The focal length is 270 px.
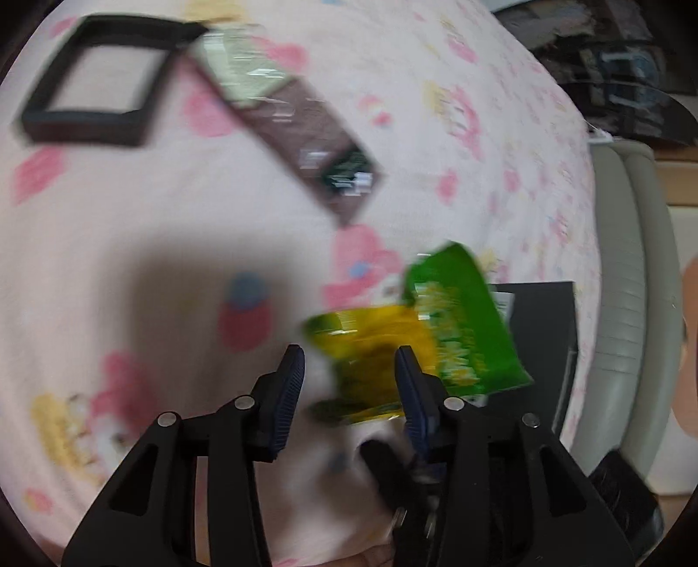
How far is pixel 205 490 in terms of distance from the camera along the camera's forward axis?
9.1 centimetres

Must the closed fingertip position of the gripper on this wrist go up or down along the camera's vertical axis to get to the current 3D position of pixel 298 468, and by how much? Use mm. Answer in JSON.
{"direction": "down", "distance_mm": 68}

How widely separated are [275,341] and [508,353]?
0.437 ft

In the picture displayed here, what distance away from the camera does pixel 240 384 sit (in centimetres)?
10.8

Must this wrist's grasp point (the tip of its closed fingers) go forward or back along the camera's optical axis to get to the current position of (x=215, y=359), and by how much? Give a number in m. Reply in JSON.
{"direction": "back", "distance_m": 0.029}

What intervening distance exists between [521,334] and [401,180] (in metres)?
0.148

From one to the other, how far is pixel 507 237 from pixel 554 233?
26.3 cm

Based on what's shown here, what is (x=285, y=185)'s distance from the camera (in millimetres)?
119

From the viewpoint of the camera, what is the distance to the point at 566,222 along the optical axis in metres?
0.445

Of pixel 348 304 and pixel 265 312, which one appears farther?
pixel 348 304

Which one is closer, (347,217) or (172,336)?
(172,336)

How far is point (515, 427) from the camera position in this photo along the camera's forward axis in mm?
63

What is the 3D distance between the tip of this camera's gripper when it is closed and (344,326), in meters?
0.014

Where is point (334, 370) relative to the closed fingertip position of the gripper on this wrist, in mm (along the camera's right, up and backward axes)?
(-6, -10, -5)

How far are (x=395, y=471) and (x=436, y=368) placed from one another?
0.072 metres

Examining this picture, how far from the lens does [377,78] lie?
5.67 inches

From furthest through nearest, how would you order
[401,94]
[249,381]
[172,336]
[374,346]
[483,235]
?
[483,235], [401,94], [374,346], [249,381], [172,336]

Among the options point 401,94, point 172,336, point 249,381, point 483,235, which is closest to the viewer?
point 172,336

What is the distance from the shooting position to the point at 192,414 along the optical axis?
0.093 m

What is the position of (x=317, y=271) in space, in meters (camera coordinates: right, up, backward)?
(-0.014, 0.007, -0.130)

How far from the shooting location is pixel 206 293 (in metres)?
0.099

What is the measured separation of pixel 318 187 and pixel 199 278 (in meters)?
0.070

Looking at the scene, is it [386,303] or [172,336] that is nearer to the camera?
[172,336]

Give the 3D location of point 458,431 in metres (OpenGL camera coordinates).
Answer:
(0.032, -0.042, -0.064)

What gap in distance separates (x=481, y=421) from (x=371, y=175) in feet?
0.416

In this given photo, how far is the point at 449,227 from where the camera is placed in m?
0.189

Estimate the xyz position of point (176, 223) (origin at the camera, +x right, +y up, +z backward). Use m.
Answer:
(-0.068, 0.024, -0.090)
